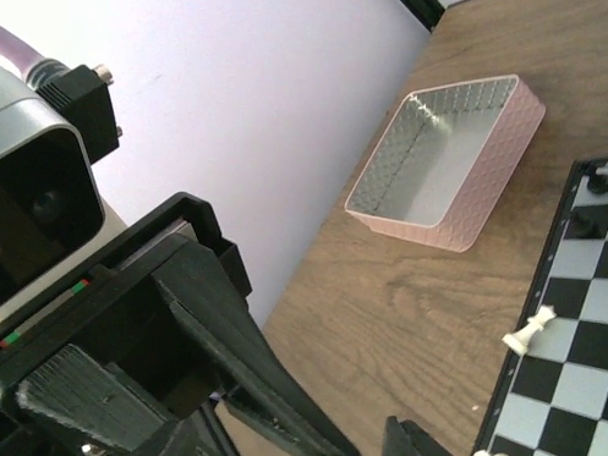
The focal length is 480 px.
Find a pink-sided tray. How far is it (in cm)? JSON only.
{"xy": [437, 171], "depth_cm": 56.0}
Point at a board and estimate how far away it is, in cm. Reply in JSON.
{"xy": [581, 410], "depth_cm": 30.8}
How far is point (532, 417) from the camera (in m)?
0.331
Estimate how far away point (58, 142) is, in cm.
9.8
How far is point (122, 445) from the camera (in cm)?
11.5
